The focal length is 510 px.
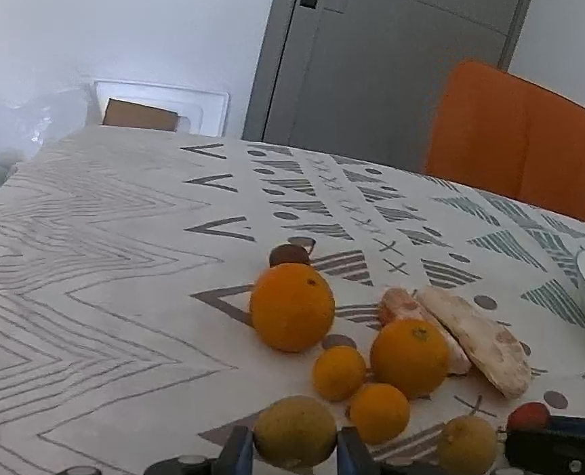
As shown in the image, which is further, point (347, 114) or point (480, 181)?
point (347, 114)

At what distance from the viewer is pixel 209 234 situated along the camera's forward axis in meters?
0.321

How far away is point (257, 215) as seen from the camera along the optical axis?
365 millimetres

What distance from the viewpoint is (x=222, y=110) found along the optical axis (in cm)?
167.7

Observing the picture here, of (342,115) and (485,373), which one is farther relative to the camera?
(342,115)

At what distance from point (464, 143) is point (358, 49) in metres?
1.010

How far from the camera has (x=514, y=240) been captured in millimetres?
457

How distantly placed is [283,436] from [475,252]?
30.9 cm

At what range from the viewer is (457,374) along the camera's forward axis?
0.246 m

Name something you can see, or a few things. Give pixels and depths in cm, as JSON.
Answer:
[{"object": "tablecloth", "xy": [32, 308], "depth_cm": 21.9}, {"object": "yellow-green fruit", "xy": [294, 431], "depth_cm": 13.9}]

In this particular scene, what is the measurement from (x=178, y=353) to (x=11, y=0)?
67.50 inches

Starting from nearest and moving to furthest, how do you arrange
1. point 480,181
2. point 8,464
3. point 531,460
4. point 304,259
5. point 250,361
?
point 8,464, point 531,460, point 250,361, point 304,259, point 480,181

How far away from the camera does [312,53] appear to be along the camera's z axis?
1640mm

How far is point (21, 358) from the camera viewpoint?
19.0cm

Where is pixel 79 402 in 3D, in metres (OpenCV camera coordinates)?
(-0.084, 0.062, 0.178)

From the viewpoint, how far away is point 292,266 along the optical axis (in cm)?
24.3

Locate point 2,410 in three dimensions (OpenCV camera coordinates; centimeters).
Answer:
(-11.3, 6.2, 16.3)

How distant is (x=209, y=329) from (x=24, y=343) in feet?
0.289
